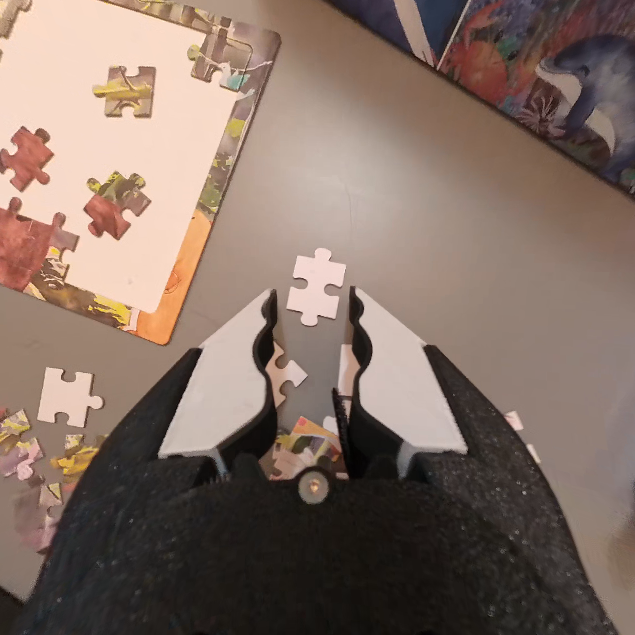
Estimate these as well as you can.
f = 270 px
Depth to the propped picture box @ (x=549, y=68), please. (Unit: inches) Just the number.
5.4
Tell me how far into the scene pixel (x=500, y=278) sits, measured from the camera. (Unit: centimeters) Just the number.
16.0
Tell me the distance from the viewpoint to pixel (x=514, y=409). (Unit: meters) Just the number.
0.156
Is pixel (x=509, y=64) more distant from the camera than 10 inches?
No.
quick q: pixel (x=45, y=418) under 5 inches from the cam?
No.
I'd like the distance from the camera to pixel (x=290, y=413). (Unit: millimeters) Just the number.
163
